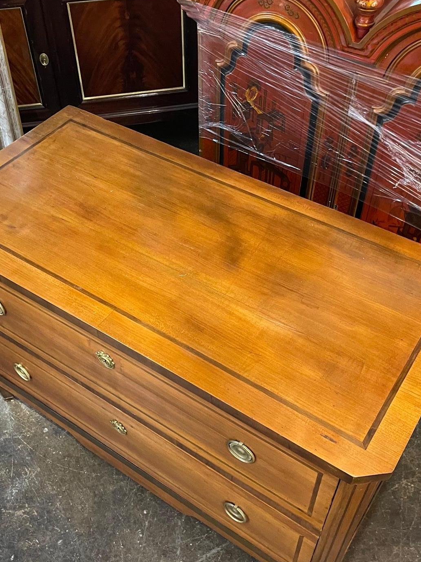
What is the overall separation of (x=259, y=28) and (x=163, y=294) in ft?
2.23

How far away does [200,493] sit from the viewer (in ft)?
4.72

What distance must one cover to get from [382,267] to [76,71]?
1.61 meters

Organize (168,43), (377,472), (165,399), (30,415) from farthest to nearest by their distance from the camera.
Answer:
1. (168,43)
2. (30,415)
3. (165,399)
4. (377,472)

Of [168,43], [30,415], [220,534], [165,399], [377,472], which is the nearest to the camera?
[377,472]

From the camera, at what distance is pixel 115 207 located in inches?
57.0

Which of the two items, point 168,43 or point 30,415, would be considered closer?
point 30,415

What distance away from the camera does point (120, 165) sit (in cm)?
156

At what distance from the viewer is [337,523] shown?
3.82ft

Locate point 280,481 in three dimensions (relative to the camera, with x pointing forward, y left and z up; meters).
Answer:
(1.17, -0.13, -0.38)

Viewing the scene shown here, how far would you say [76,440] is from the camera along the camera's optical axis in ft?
5.86

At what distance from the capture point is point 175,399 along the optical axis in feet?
3.97

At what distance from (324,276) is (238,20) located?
0.65 meters

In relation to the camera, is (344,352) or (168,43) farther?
(168,43)

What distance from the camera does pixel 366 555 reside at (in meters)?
1.56

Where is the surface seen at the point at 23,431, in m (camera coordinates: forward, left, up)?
(1.80, 0.55, -0.44)

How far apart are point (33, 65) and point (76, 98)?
21cm

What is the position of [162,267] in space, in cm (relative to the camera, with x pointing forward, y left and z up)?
(130, 10, 3)

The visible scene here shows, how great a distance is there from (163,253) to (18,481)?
83 centimetres

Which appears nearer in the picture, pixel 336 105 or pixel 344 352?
pixel 344 352

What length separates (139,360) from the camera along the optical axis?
1173 mm

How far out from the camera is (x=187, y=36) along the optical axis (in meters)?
2.35

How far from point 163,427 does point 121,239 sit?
0.43 metres
